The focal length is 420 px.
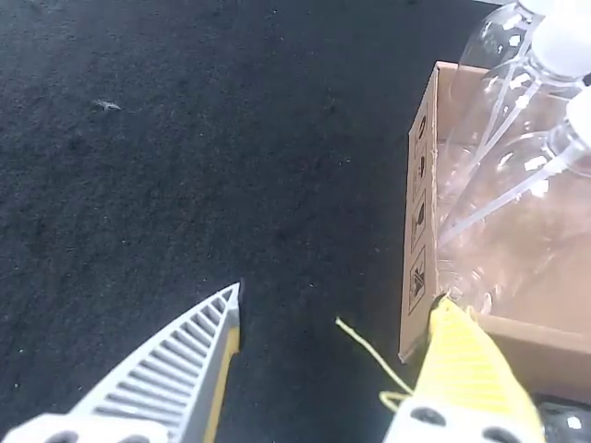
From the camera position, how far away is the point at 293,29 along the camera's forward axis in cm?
33.0

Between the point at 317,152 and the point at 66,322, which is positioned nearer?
the point at 66,322

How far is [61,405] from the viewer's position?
16.8 cm

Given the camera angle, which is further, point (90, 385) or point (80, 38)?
point (80, 38)

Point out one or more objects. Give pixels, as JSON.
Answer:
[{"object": "thin yellow thread", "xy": [371, 351]}]

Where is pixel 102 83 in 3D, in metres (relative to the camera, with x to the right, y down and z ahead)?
(-0.119, -0.087, 0.275)

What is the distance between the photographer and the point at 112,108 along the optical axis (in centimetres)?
26.3

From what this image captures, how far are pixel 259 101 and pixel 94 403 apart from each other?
0.227 meters

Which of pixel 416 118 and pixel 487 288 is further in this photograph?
pixel 416 118

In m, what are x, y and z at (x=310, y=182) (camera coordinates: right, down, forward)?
(0.015, -0.020, 0.244)

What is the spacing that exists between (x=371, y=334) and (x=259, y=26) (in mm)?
249

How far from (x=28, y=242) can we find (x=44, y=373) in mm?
67

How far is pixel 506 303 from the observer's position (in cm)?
20.1

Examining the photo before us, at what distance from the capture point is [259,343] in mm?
188

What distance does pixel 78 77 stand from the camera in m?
0.276

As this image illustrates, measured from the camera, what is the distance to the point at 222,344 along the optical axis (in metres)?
0.107

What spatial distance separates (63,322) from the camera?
7.33 inches

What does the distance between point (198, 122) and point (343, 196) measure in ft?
0.335
